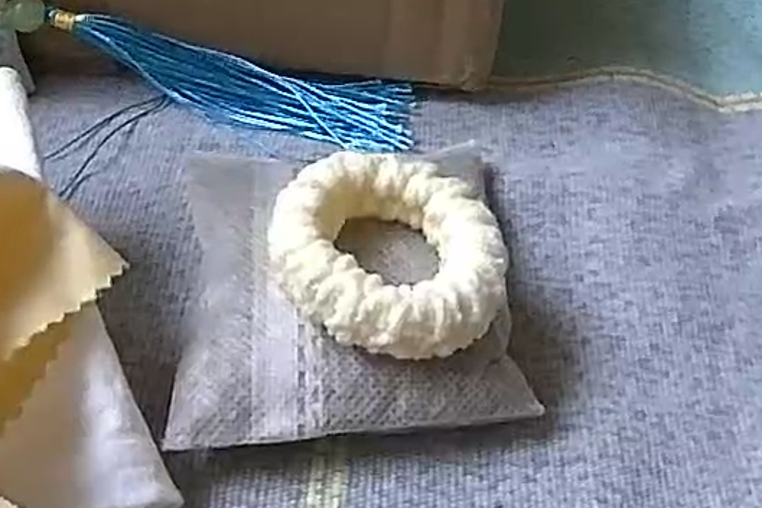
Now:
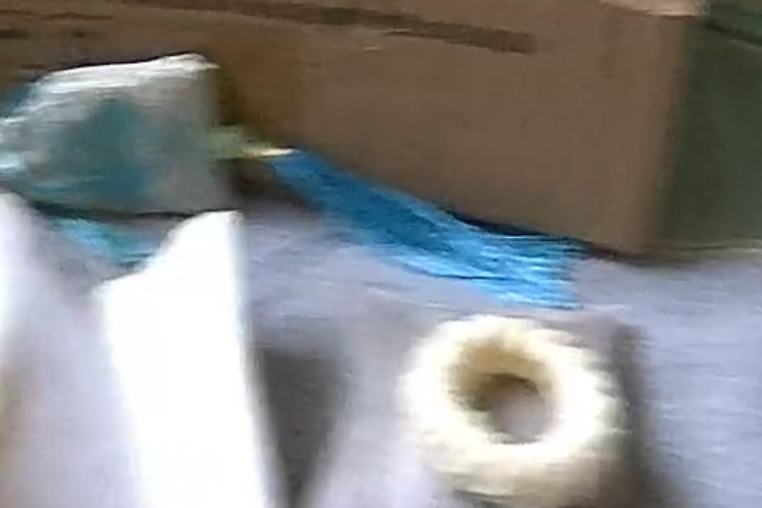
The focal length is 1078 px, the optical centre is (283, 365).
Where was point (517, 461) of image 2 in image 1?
[402, 303]
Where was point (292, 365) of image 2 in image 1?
[124, 242]
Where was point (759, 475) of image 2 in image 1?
[653, 302]
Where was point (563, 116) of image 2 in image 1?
out of view
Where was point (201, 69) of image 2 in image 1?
out of view
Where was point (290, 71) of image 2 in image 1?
out of view
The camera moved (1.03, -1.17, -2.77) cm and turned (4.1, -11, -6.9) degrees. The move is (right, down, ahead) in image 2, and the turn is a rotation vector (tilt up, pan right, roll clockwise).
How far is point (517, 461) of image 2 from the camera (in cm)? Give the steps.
In image 1: (402, 303)
Lens distortion: small
Without the rotation = (402, 303) rotated by (-4.1, 11, 6.9) degrees = (620, 407)
Shift in x = 620 - 517 = 103 px
Pixels from centre = 620 - 283 = 337 px
Depth = (focal length · move right - pixels from centre · move ahead) / shift = (1078 · 1.03 - 337 · (-2.77)) / 103 = (1110.34 - (-933.49)) / 103 = 2043.83 / 103 = 19.8 cm
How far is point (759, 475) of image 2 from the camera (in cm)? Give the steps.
In image 1: (653, 302)
Lens distortion: too large to triangulate
Depth by eye ≈ 22.7 cm
